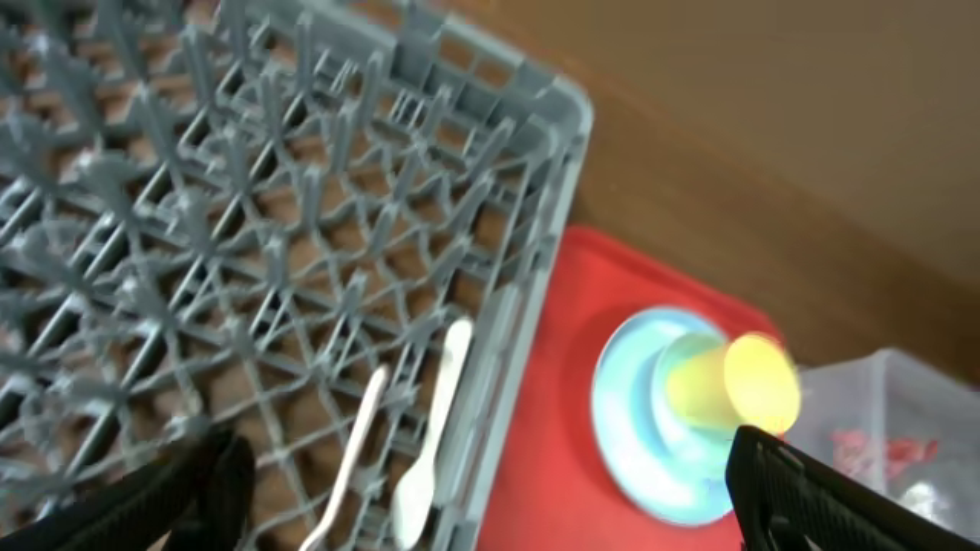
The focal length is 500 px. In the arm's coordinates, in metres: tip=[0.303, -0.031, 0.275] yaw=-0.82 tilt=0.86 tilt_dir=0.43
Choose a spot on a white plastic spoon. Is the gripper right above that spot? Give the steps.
White plastic spoon: at (414, 496)
Where the gripper would land: (348, 452)
Gap right in the picture ≈ 0.044 m
Gap up in the picture ≈ -0.026 m
Picture right, in the arm's axes = (cos(yaw), sin(yaw)) = (cos(-0.82), sin(-0.82)) = (0.682, -0.731)
Picture up, in the arm's axes = (-sin(yaw), cos(yaw)) = (0.731, 0.682)
Move = gap right · picture right + gap up · picture up = 0.044 · (0.682, -0.731) + (-0.026) · (0.731, 0.682) = (0.011, -0.050) m
Goal = tip + move = (0.303, -0.031) + (0.011, -0.050) = (0.314, -0.081) m
Distance to move = √(0.011² + (-0.050)²) = 0.051 m
Lined up (within 0.02 m)? 0.051 ≥ 0.02, so no
